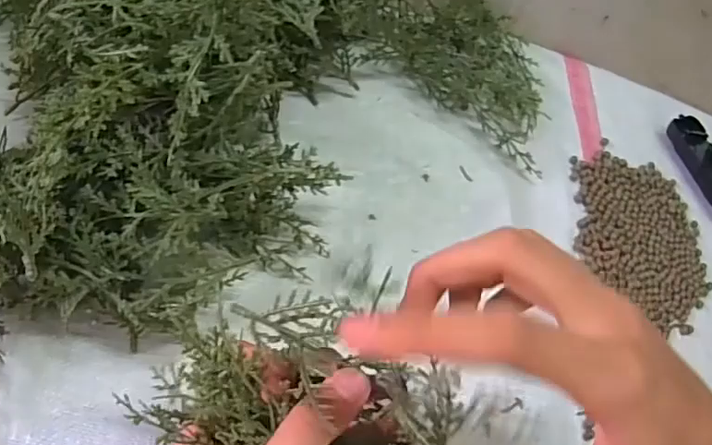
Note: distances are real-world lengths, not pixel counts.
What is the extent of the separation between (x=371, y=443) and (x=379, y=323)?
8.6cm

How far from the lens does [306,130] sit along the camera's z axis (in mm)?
435

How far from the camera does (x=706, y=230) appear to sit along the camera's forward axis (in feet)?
1.585

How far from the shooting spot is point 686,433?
169 mm

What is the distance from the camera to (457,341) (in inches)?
6.38

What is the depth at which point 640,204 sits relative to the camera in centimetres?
46.8

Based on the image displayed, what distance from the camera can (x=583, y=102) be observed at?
1.724 feet

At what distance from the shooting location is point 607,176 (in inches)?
18.61

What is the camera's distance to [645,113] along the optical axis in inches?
21.57

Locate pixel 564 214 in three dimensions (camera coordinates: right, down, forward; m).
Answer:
(0.168, -0.012, 0.439)

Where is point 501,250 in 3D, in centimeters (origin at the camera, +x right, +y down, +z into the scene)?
(5.1, 0.9, 19.5)

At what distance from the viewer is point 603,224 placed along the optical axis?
0.444 m

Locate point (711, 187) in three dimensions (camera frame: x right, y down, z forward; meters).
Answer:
(0.361, -0.052, 0.498)
